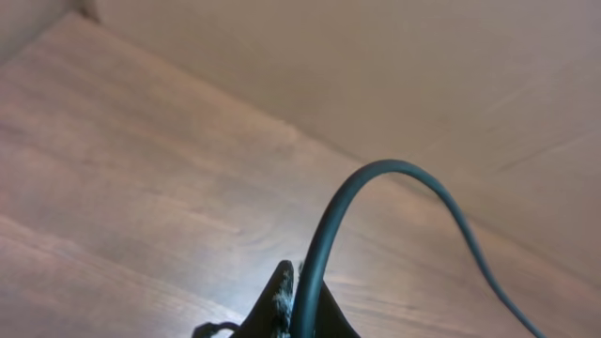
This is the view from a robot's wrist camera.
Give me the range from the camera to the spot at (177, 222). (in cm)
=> 49.6 centimetres
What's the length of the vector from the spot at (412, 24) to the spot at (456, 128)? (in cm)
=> 21.2 centimetres
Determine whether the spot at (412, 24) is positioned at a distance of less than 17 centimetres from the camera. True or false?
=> false
